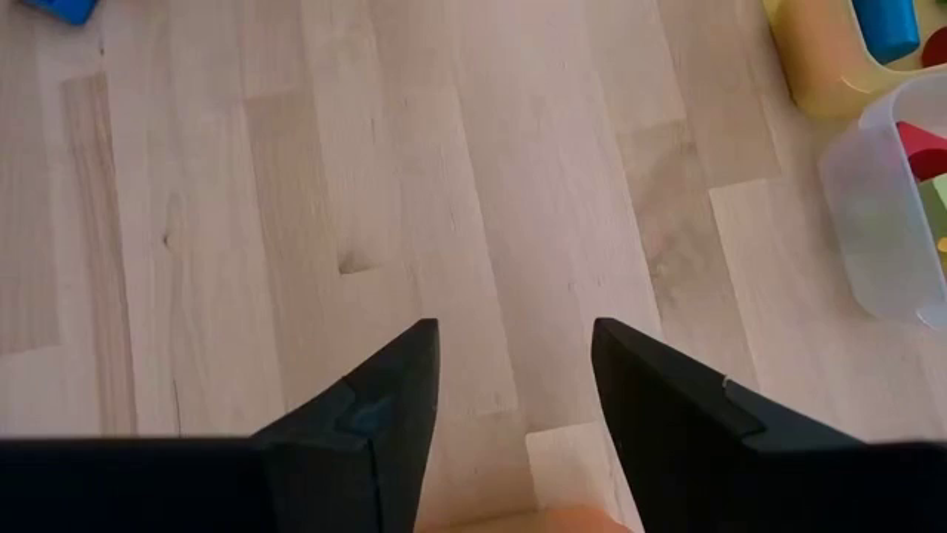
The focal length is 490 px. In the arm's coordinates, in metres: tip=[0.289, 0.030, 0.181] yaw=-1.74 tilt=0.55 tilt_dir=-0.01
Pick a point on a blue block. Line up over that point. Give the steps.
Blue block: at (882, 36)
Where the gripper would land: (520, 355)
Gap right in the image: about 0.212 m
Gap up in the image: about 0.183 m
Image right, in the arm's axes = (cos(yaw), sin(yaw)) = (cos(-1.74), sin(-1.74)) = (-0.168, -0.986)
Image up, in the arm's axes = (-sin(yaw), cos(yaw)) = (0.986, -0.168)
Move = gap right * image right + gap up * image up = 0.212 * (-0.168, -0.986) + 0.183 * (0.986, -0.168) = (0.145, -0.240) m
New position = tip + move = (0.289, 0.030) + (0.145, -0.240) = (0.434, -0.210) m
Length of the move = sqrt(0.145^2 + (-0.240)^2) = 0.280 m
Already lined up (within 0.02 m)? 0.280 >= 0.02, so no
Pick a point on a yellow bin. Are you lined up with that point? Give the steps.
Yellow bin: at (836, 76)
Where the gripper would land: (520, 355)
Gap right in the image: about 0.173 m
Gap up in the image: about 0.149 m
Image right, in the arm's axes = (cos(yaw), sin(yaw)) = (cos(-1.74), sin(-1.74)) = (-0.168, -0.986)
Image up, in the arm's axes = (-sin(yaw), cos(yaw)) = (0.986, -0.168)
Move = gap right * image right + gap up * image up = 0.173 * (-0.168, -0.986) + 0.149 * (0.986, -0.168) = (0.118, -0.196) m
New position = tip + move = (0.289, 0.030) + (0.118, -0.196) = (0.407, -0.166) m
Length of the move = sqrt(0.118^2 + (-0.196)^2) = 0.229 m
Lined up (within 0.02 m)? 0.229 >= 0.02, so no
